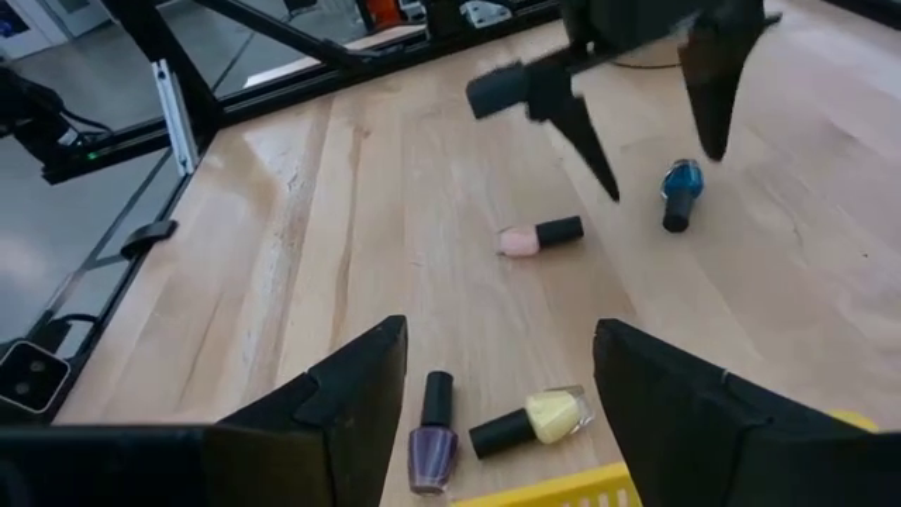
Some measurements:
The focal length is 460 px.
[request] how much up/down does the arm need to go, in the tool frame, to face the purple bottle located at (432, 442) straight on
I need it in cm.
[reply] down by 11.2 cm
[request] how much up/down does the arm need to go, in the tool frame, to face the yellow bottle located at (531, 420) straight on
I need it in cm.
[reply] down by 9.8 cm
[request] Under 10 cm from my fingertips to the pink bottle located at (537, 235)? (Y/N)
[reply] N
